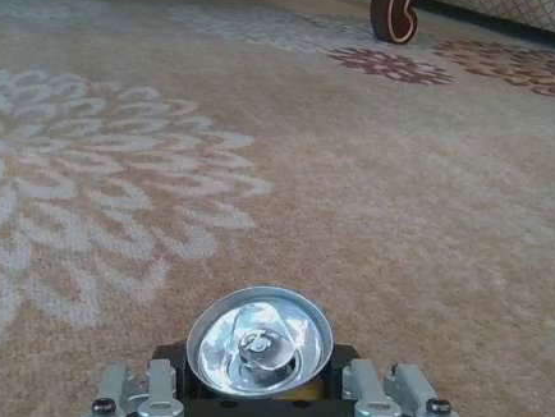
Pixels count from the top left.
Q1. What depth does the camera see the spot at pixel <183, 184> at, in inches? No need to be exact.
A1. Looks like 15 inches.

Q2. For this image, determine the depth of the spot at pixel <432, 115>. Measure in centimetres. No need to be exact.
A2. Close to 65 centimetres.

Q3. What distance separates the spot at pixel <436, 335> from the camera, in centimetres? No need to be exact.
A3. 28 centimetres, roughly.

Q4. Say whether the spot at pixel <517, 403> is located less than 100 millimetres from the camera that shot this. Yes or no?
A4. no

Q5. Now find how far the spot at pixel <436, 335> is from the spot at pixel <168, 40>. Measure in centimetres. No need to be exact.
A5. Approximately 67 centimetres.

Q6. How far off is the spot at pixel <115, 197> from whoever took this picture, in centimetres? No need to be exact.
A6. It's about 35 centimetres away.

